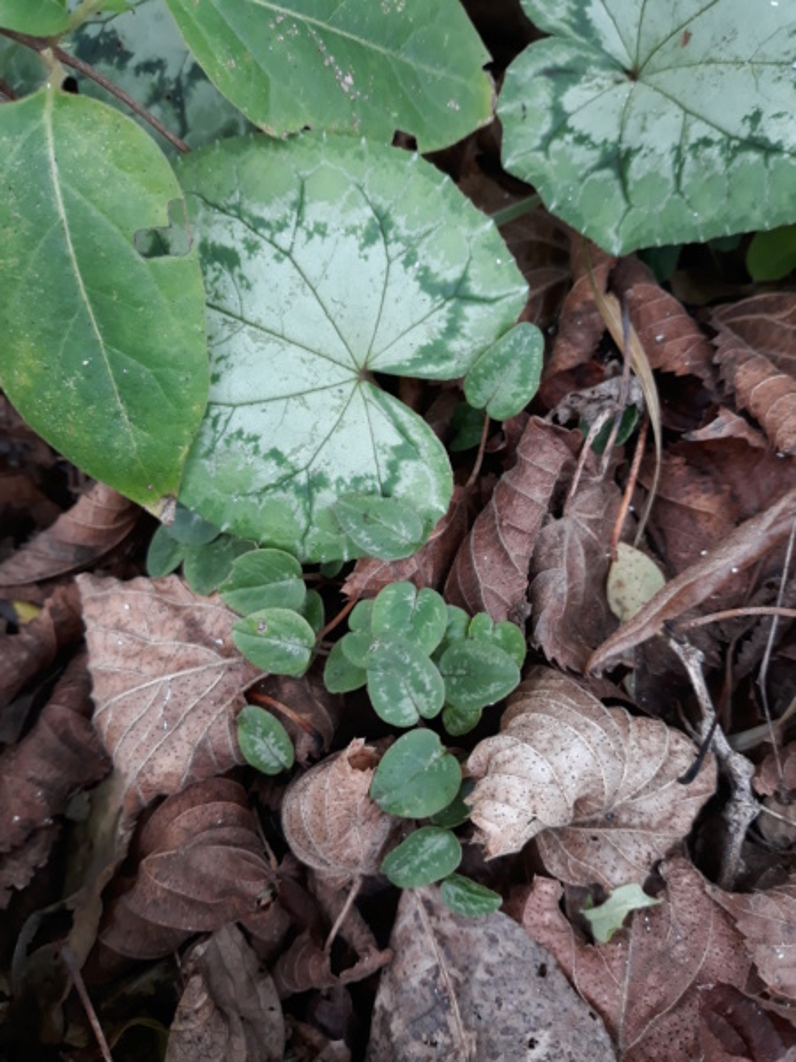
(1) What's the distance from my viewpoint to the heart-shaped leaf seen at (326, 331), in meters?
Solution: It's 0.240 m away.
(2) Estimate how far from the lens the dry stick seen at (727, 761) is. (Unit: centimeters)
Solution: Looks like 24.1 cm.
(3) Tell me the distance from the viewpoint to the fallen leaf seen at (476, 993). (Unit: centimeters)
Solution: Looks like 23.2 cm.
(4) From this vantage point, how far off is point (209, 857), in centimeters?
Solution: Point (209, 857) sits about 24.4 cm away.
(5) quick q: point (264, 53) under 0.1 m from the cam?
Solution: no
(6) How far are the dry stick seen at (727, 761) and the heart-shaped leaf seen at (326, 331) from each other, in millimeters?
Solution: Straight line: 104 mm.
